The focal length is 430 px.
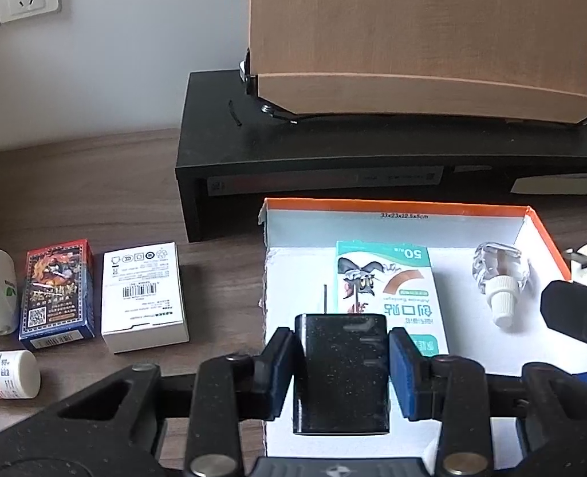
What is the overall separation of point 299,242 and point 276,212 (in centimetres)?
3.4

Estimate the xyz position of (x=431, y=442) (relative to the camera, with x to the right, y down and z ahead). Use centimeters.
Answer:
(8.0, 12.4, 22.6)

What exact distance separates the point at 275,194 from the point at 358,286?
0.517 ft

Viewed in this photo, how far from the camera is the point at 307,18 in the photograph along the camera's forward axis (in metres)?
0.32

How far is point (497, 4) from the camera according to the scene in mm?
332

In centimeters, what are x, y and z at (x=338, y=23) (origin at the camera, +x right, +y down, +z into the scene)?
(3.4, -18.3, 32.9)

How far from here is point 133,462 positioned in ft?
0.20

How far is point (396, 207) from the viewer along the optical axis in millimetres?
325

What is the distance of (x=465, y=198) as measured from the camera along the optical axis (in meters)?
0.41

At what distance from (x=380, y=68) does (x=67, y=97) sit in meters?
0.37

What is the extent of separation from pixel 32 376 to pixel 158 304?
107 mm

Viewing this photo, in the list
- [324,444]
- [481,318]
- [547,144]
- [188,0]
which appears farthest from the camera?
[188,0]

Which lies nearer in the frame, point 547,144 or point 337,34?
point 337,34

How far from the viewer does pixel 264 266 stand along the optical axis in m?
0.34

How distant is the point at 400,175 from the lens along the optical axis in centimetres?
41.1

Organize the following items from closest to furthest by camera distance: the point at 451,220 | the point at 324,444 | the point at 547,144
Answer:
the point at 324,444
the point at 451,220
the point at 547,144

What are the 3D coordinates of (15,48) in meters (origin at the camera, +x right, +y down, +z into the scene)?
(-0.341, -0.224, 0.395)

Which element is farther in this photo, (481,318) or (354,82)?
(354,82)

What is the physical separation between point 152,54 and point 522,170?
1.400 ft

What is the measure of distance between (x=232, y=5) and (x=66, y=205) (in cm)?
27.5

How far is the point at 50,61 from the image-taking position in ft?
1.38

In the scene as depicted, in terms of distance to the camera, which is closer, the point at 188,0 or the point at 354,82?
the point at 354,82

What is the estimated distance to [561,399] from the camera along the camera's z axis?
0.08 m
